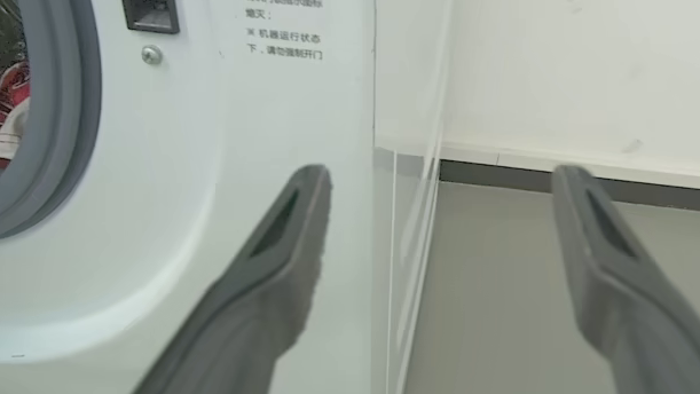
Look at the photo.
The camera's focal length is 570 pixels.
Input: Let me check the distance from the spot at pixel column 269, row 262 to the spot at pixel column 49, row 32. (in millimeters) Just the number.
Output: 225
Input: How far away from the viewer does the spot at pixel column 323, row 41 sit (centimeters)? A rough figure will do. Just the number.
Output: 21
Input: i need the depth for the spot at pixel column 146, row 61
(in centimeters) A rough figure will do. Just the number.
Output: 26
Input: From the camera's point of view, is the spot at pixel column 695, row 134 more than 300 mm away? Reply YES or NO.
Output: YES
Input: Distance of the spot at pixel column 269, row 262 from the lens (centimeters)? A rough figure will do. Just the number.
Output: 9
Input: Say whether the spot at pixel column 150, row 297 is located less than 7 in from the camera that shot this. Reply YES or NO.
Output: NO
